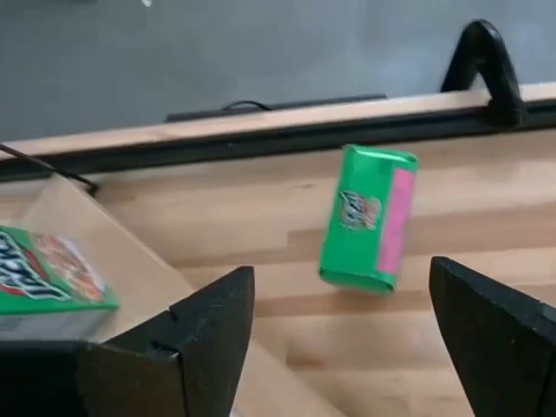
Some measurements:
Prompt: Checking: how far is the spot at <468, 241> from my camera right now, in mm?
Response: The spot at <468, 241> sits about 292 millimeters away.

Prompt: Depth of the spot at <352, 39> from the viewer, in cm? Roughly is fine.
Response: Roughly 135 centimeters.

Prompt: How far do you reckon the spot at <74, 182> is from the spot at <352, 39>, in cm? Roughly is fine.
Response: 123 centimeters

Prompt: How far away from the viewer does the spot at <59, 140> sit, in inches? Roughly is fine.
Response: Maybe 15 inches.

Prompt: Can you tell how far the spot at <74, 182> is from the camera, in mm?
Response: The spot at <74, 182> sits about 376 millimeters away.

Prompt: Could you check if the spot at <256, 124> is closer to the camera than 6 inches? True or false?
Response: false

